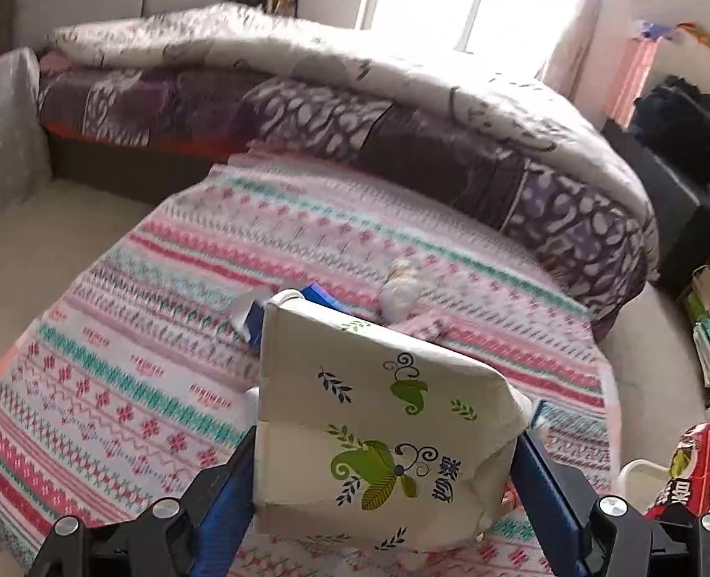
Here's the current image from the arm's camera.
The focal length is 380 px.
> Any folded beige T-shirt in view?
No.
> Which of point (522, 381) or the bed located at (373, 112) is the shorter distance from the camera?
That's point (522, 381).
